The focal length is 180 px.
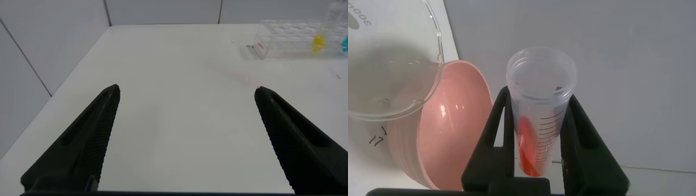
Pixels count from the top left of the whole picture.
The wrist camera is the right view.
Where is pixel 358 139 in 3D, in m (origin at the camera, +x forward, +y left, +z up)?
(0.168, 0.156, -0.038)

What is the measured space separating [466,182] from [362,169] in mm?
175

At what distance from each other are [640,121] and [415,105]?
0.331 m

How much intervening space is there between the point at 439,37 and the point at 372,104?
14.0 centimetres

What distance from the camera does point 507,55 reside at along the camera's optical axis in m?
0.295

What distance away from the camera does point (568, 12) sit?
24.7 cm

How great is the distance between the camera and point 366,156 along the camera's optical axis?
174mm

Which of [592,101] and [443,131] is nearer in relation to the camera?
[443,131]

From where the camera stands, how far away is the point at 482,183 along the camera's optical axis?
65mm

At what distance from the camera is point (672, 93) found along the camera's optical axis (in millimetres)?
267

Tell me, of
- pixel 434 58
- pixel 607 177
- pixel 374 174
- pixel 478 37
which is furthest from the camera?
pixel 478 37

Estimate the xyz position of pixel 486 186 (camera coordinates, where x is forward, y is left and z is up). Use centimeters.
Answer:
(6.5, 1.3, -3.2)

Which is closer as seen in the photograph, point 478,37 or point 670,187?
point 478,37

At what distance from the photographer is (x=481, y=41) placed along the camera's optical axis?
0.293 m

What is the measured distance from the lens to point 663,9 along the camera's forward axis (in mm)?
222

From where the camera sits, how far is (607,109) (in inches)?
11.85

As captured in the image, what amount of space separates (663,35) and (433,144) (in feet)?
1.099
